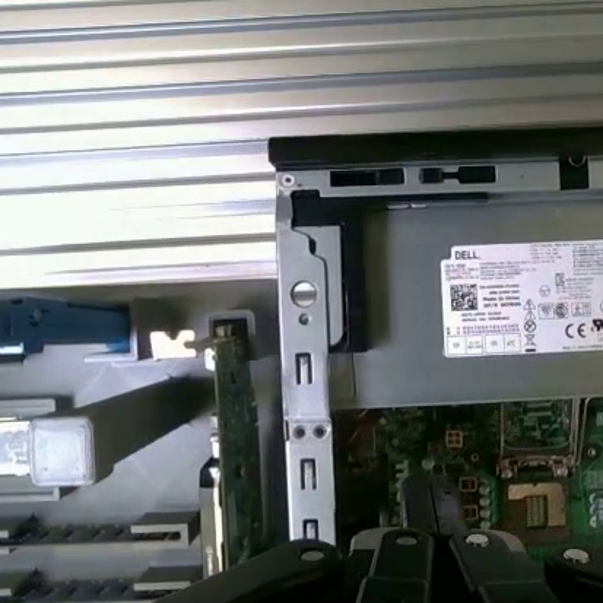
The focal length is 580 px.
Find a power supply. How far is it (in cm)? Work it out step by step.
Position in the image: (505, 314)
Edges: (499, 198), (510, 399)
Size in the image = √((510 − 499)² + (399 − 198)²) = 201 px
Physical size ≈ 7.7 cm
Depth = focal length × physical size ÷ size in the image = 580 × 7.7 ÷ 201 = 22.2 cm
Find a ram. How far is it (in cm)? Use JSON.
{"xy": [234, 437], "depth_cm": 31.5}
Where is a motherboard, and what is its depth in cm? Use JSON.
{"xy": [476, 454], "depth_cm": 36.3}
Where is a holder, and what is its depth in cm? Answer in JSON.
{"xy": [67, 535], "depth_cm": 36.2}
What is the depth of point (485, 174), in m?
0.211
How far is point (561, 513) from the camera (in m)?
0.365
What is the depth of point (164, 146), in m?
0.376
